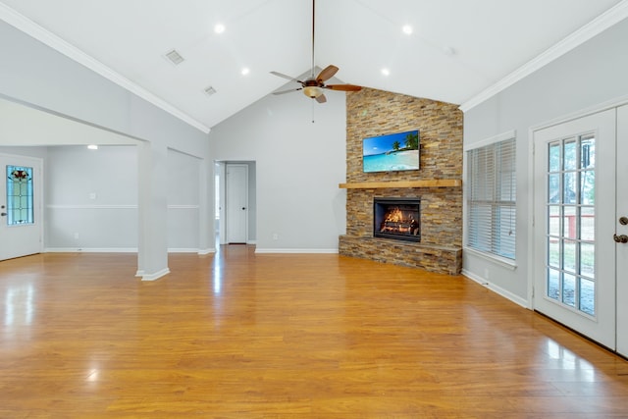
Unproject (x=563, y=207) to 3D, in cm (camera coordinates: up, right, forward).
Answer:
(2, 237, 303)

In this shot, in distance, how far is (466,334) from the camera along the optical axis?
2.88 m

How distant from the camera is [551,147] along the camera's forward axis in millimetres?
3182

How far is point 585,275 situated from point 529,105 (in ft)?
6.08

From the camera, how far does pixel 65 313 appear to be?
11.3ft

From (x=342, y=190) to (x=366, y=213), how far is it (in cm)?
78

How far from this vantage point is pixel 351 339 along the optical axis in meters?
2.77

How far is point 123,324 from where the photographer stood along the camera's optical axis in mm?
3150

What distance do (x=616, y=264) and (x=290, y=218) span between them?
555cm

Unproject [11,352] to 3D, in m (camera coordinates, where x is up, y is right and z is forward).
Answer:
(-1.15, -2.43, 2.55)

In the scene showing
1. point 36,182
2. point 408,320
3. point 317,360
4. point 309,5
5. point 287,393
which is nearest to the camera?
point 287,393

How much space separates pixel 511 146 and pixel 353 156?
11.2 feet

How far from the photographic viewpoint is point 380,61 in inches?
199

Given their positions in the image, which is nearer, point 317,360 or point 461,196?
point 317,360

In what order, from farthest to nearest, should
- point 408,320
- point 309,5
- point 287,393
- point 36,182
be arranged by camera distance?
point 36,182
point 309,5
point 408,320
point 287,393

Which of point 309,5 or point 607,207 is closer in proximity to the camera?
point 607,207

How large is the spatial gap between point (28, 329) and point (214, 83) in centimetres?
412

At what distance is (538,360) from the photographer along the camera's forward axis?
2393mm

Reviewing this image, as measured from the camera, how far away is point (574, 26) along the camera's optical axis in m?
2.76

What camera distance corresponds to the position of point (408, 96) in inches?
233

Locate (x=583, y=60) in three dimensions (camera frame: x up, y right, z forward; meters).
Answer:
(1.30, 2.34, 2.77)

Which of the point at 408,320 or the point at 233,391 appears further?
the point at 408,320

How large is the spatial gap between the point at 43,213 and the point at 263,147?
16.8ft
